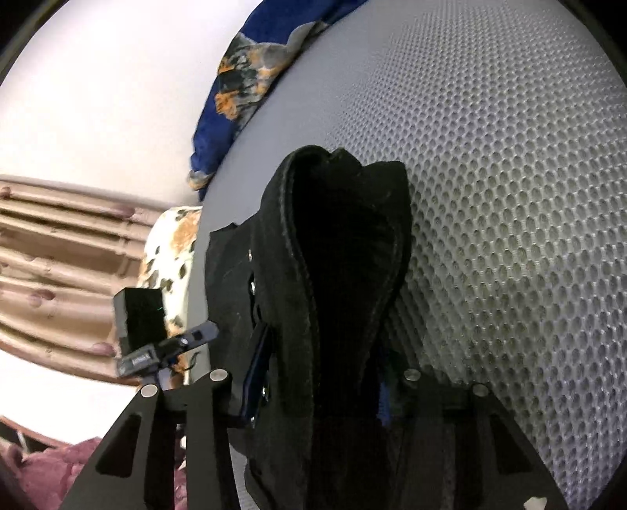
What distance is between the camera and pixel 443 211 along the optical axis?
0.095 meters

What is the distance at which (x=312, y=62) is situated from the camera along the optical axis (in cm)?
24.7

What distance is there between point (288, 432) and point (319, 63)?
35.5 centimetres

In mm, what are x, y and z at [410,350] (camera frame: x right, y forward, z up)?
(44, 98, -37)

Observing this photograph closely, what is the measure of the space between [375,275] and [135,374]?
0.263 m

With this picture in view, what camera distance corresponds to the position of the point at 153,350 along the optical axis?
186mm

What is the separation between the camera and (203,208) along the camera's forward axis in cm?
70.9

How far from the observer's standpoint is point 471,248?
82 mm

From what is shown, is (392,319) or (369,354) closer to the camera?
(369,354)

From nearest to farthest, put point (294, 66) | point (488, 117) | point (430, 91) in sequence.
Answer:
point (488, 117) → point (430, 91) → point (294, 66)

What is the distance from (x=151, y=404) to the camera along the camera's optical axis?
5.6 centimetres

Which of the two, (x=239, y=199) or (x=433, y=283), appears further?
(x=239, y=199)

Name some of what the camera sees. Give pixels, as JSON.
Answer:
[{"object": "grey mesh mattress", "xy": [509, 195]}]

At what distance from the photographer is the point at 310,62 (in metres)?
0.252

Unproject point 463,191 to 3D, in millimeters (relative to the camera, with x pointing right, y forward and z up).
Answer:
(65, 86, 32)

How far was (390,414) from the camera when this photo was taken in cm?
6.0

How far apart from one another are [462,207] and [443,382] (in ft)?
0.241

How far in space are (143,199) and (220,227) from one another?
94.7 centimetres
